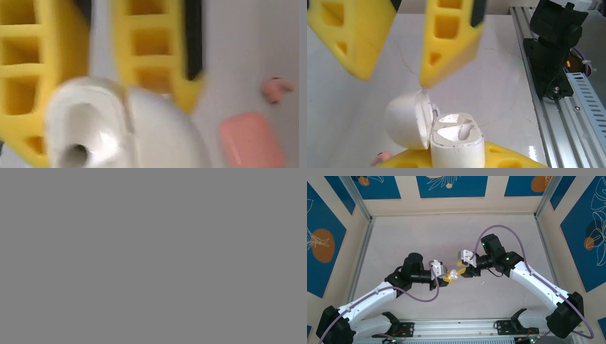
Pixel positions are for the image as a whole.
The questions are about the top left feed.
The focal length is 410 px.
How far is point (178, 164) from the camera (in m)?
0.092
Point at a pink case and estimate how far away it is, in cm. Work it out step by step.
Location: (252, 148)
Edges: (226, 157), (277, 140)
Size in pixels = √((277 - 226)² + (157 - 140)²) = 54 px
True size ≈ 4.5 cm
Distance = focal length × true size / size in pixels = 410 × 4.5 / 54 = 34.2 cm
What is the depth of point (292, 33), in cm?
42.5
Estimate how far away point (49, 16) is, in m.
0.107
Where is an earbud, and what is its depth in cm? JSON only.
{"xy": [274, 88], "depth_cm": 37.4}
